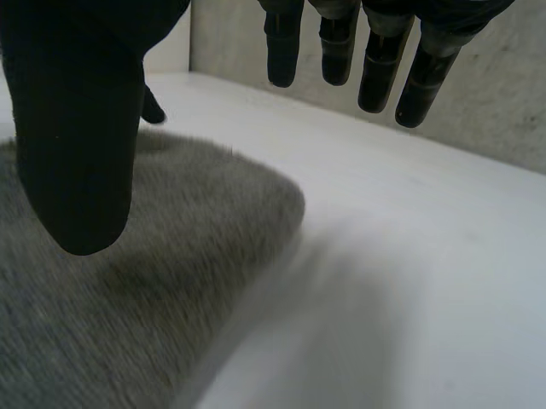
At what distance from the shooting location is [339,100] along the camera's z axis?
706 mm

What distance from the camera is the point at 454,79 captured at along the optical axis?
57.3cm

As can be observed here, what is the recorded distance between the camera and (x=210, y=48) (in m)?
0.870

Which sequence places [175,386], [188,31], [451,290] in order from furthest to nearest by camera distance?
[188,31] → [451,290] → [175,386]

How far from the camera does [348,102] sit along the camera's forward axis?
696mm

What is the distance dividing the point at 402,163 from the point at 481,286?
0.877 ft

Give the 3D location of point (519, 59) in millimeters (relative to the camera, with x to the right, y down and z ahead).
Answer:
(384, -220, 514)

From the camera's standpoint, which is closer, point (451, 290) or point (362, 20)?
point (451, 290)

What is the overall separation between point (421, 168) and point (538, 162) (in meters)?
0.231

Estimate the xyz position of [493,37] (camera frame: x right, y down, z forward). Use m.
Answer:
(0.352, -0.259, 0.523)

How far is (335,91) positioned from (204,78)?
0.352 meters

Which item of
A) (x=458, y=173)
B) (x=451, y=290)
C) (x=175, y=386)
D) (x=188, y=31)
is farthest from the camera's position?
(x=188, y=31)

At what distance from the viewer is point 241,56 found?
820 mm

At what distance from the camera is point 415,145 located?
582mm

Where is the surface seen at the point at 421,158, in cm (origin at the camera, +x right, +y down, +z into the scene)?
(23.4, -6.8, 51.9)

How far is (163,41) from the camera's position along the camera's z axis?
2.681 feet

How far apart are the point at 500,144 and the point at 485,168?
0.263 feet

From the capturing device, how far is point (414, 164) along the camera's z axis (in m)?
0.483

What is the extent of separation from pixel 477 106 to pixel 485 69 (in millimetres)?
58

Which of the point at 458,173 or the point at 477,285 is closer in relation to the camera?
the point at 477,285

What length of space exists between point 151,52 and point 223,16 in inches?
7.72

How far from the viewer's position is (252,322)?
0.188 metres

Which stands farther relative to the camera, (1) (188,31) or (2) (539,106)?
(1) (188,31)
